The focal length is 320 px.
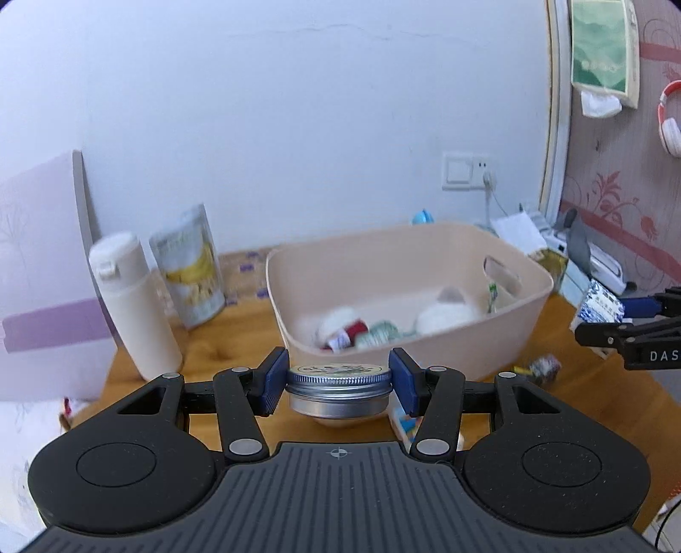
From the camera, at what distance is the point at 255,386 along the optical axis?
10.1 cm

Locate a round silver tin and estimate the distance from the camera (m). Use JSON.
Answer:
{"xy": [339, 390], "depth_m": 0.118}

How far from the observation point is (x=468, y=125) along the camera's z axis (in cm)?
64.8

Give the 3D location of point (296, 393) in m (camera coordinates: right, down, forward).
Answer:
(-0.017, 0.047, 0.123)

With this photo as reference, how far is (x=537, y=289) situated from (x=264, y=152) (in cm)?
51.6

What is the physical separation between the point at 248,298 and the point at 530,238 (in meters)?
0.49

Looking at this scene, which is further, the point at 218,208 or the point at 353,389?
the point at 218,208

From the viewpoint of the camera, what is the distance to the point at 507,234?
1.548 ft

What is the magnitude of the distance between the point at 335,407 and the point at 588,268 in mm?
675

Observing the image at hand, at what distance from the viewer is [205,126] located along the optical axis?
50.7 centimetres

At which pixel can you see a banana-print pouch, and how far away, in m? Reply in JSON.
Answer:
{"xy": [192, 272], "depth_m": 0.414}

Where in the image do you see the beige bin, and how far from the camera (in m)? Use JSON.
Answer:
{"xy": [502, 323], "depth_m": 0.261}

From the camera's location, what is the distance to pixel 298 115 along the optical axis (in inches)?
21.60

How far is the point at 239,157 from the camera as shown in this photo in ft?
1.82

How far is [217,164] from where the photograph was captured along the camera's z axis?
21.64 inches

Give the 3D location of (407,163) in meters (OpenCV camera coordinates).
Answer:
(0.152, -0.256, 0.658)

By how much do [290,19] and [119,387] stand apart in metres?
0.67

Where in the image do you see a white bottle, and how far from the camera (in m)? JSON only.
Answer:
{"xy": [132, 306], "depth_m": 0.281}

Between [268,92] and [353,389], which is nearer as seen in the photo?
[353,389]

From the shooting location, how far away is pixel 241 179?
1.897ft

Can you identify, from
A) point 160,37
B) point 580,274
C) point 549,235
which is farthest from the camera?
point 549,235
